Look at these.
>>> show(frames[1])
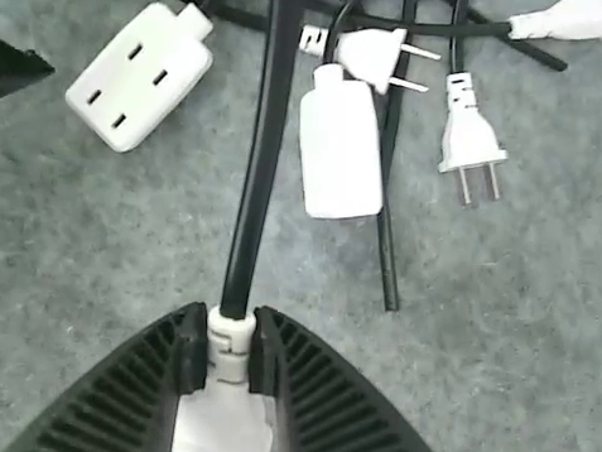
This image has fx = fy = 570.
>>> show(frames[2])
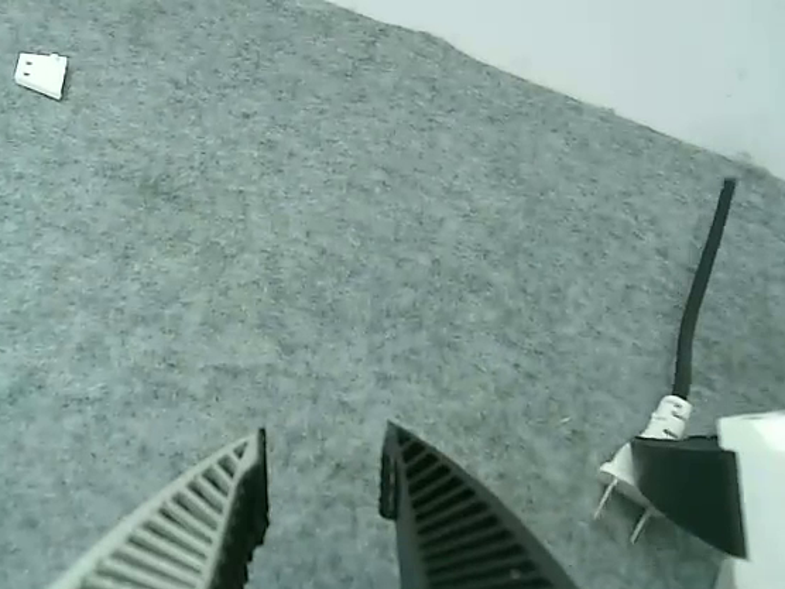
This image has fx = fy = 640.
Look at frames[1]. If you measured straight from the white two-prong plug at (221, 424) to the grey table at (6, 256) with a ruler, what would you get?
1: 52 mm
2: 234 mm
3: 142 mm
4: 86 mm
3
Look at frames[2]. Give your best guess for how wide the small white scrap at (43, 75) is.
17 mm
